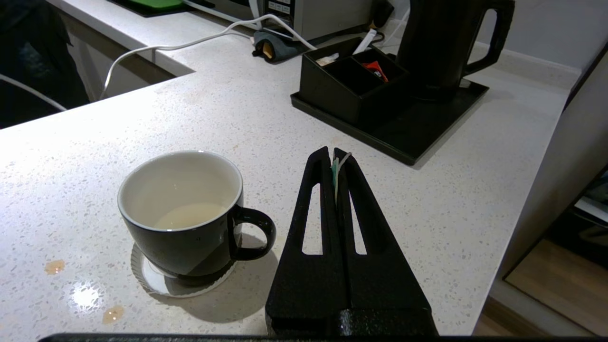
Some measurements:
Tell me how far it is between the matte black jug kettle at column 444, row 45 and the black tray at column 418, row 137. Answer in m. 0.177 m
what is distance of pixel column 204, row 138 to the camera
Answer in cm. 43.7 cm
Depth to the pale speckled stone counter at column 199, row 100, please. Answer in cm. 51.6 cm
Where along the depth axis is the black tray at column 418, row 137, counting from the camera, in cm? 48.2 cm
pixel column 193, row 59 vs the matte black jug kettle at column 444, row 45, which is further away pixel column 193, row 59
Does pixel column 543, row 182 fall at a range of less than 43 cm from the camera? no
